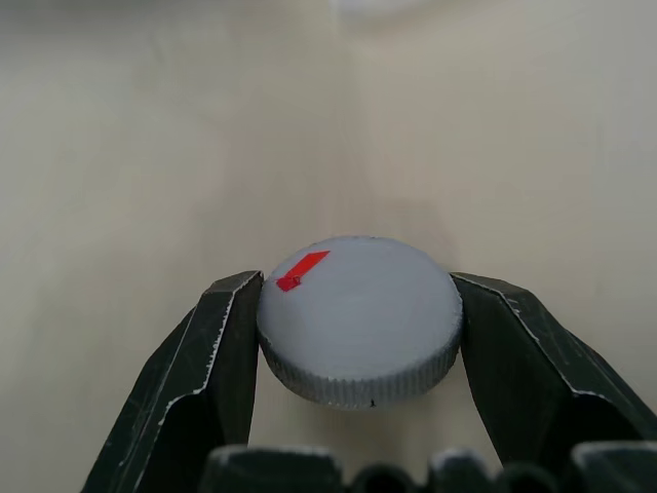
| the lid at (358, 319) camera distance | 85 mm |
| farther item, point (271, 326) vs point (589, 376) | point (271, 326) |
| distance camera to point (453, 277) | 97 mm |
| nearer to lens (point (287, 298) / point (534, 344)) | point (534, 344) |
